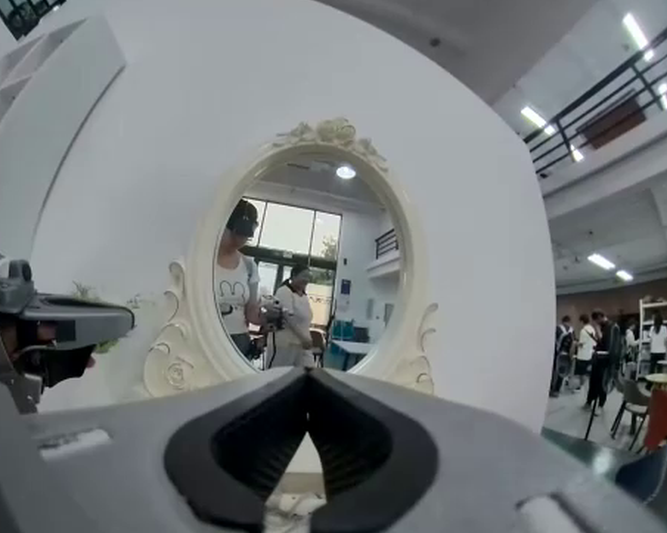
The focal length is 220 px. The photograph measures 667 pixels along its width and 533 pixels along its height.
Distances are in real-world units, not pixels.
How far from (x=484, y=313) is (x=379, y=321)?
1.093 ft

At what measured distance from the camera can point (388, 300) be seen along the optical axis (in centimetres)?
56.7

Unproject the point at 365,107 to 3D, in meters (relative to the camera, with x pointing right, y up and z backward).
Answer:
(0.113, 0.522, -0.633)

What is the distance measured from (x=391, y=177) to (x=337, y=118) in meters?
0.22

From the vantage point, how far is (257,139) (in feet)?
1.69

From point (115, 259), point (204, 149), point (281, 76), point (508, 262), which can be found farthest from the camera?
point (508, 262)

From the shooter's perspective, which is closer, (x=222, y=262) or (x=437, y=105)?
(x=222, y=262)

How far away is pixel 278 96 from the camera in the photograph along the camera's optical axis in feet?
1.82

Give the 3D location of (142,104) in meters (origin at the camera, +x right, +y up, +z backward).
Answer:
(-0.580, 0.499, -0.441)

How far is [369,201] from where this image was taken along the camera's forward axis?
1.965 ft

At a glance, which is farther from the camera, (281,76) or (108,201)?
(281,76)

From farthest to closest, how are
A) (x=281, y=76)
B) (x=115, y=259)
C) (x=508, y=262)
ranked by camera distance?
(x=508, y=262)
(x=281, y=76)
(x=115, y=259)

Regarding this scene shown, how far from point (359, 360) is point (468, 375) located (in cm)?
32.4

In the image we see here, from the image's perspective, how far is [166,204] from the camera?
0.43 metres

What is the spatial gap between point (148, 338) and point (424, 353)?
0.63m

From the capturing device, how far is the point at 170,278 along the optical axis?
405 millimetres

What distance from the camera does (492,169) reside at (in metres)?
0.76

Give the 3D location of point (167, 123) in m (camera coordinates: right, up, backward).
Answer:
(-0.461, 0.401, -0.455)

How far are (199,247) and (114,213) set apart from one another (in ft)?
0.88

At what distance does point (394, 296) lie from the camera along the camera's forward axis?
564 millimetres

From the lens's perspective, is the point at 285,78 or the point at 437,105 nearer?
the point at 285,78

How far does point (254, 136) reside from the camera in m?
0.51

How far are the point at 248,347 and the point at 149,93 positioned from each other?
82.3 cm
